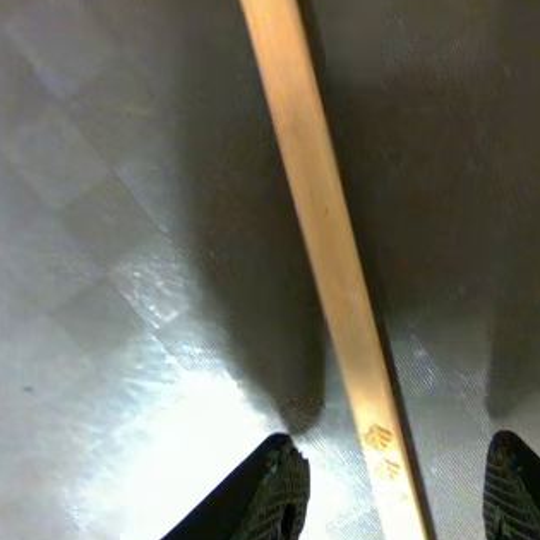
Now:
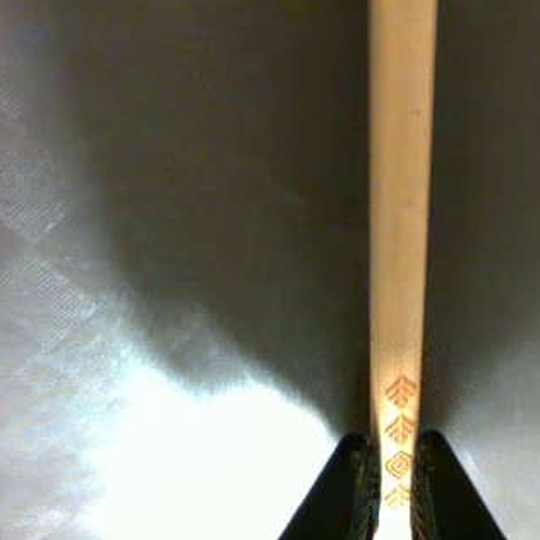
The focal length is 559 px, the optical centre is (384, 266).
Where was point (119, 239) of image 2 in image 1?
[224, 332]
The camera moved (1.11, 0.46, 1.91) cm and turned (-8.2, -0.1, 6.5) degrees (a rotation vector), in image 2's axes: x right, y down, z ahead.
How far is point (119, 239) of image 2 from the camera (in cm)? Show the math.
Match in image 1: (224, 332)
Lens distortion: small
Corrected for the turn = (224, 332) rotated by (8.2, 0.1, -6.5) degrees = (230, 269)
Disparity in x = 230 − 119 = 111 px
Pixels from centre = 230 − 384 = -154 px
Depth = (focal length × move right − pixels from centre × move ahead) ÷ disparity = (559 × 1.11 − (-154) × 1.91) ÷ 111 = (620.49 − (-294.14)) ÷ 111 = 914.63 ÷ 111 = 8.2 cm
